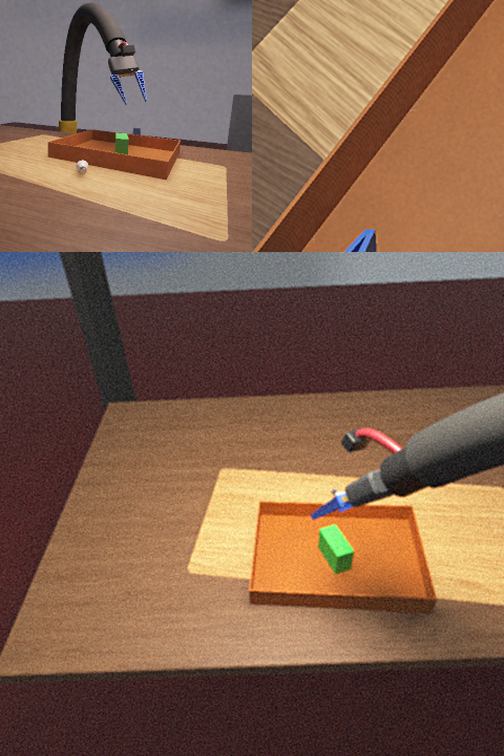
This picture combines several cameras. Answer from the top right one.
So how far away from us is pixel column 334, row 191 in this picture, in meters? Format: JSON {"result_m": 0.302}
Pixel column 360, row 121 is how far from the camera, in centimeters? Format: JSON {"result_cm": 28.3}
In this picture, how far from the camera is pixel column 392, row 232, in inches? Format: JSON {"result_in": 11.5}
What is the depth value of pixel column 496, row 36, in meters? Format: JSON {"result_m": 0.309}
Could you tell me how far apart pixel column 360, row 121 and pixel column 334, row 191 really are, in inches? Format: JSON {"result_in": 1.9}
